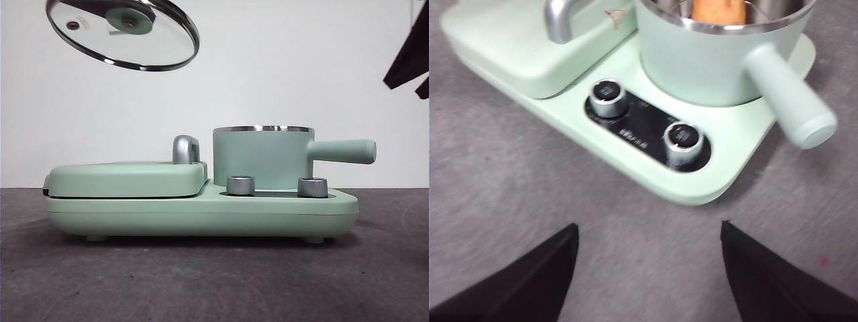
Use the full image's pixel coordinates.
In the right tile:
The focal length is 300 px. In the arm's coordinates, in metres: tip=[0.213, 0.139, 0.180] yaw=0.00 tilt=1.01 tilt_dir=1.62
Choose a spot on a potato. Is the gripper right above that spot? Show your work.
Potato: at (719, 10)
Where the gripper would land: (663, 309)
Gap right in the image ≈ 0.067 m
Gap up in the image ≈ 0.259 m
Image right, in the arm's axes = (cos(yaw), sin(yaw)) = (cos(0.00), sin(0.00)) = (1.000, 0.000)
Image up, in the arm's axes = (-sin(yaw), cos(yaw)) = (0.000, 1.000)
Move = gap right × image right + gap up × image up = 0.067 × (1.000, 0.000) + 0.259 × (0.000, 1.000) = (0.067, 0.259) m
New position = tip + move = (0.213, 0.139) + (0.067, 0.259) = (0.280, 0.398) m
Length of the move = √(0.067² + 0.259²) = 0.268 m
Lined up (within 0.02 m)? 0.268 ≥ 0.02, so no
